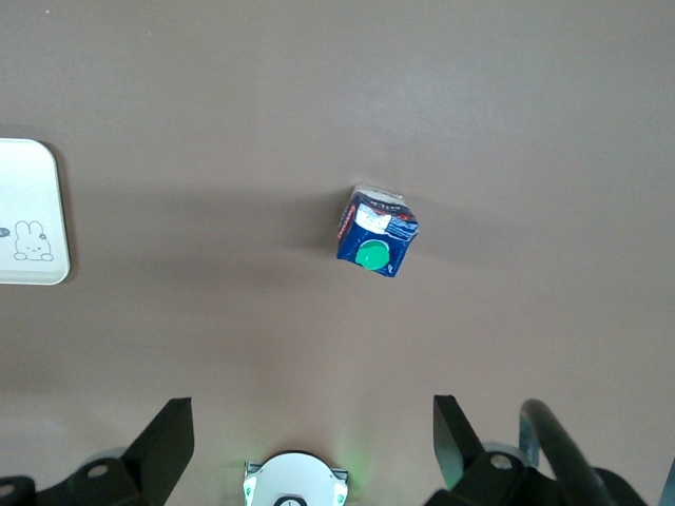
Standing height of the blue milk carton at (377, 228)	204 mm
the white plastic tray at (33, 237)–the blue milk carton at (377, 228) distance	544 mm
